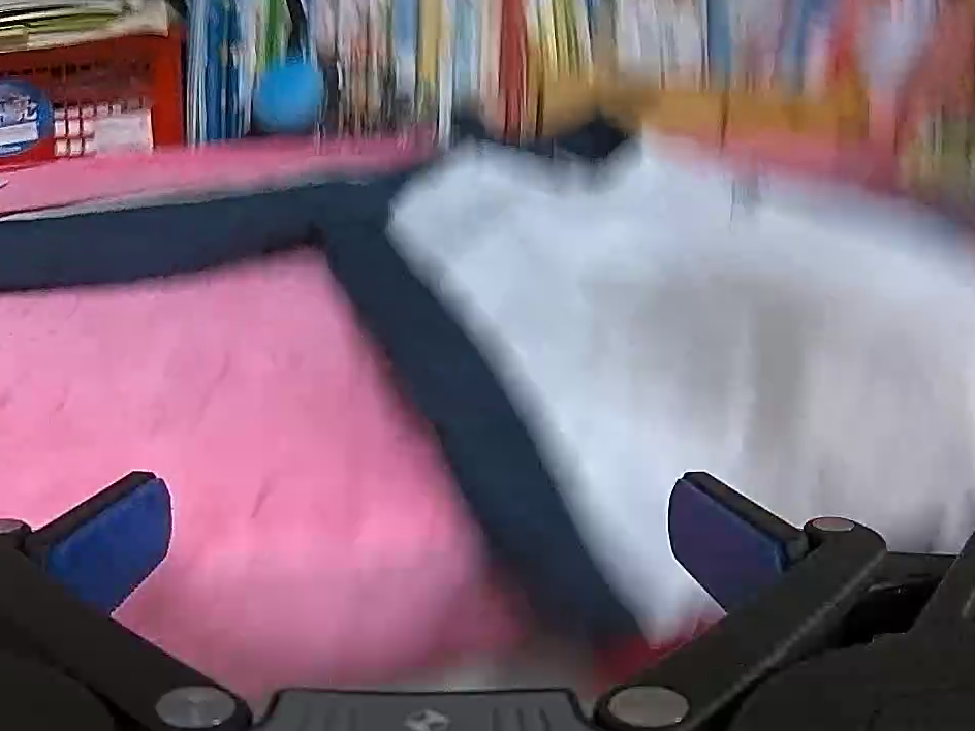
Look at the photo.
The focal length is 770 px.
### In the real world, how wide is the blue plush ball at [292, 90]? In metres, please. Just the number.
0.064

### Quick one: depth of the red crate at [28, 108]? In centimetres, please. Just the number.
62.5

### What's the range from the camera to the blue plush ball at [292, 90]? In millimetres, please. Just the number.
680

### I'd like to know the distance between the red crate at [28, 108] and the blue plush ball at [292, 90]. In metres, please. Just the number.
0.249

